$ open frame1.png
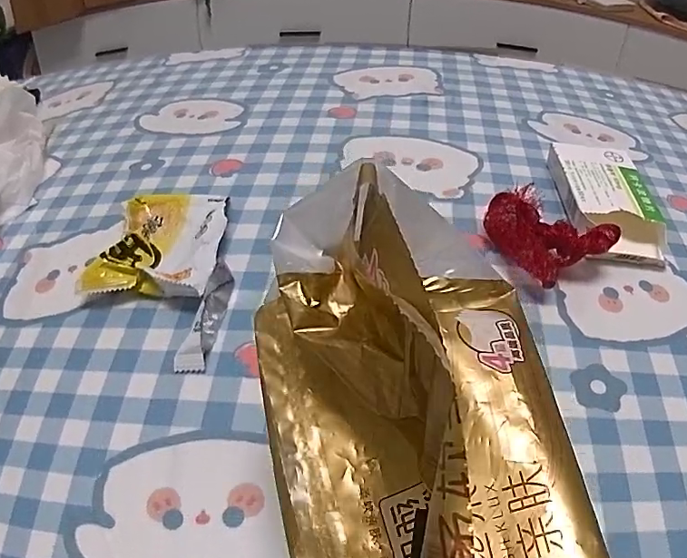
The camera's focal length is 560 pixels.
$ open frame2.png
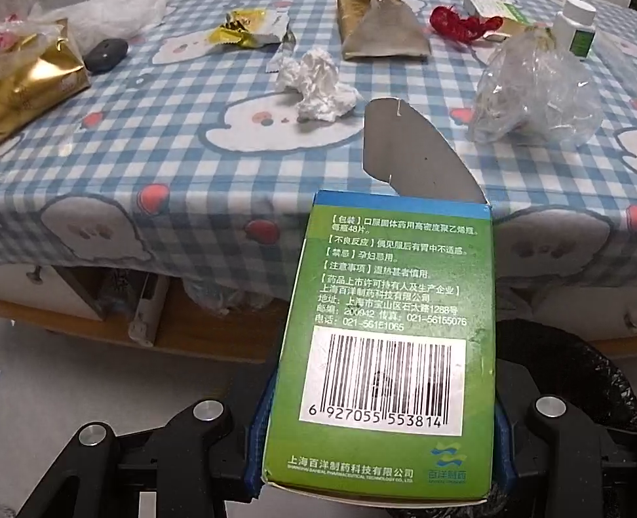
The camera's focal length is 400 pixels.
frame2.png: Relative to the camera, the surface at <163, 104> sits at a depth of 12.4 in.
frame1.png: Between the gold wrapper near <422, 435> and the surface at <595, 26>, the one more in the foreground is the gold wrapper near <422, 435>.
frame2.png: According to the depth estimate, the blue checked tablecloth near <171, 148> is 11.0 in from the camera.
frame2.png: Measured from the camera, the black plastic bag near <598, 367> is 14.1 in away.
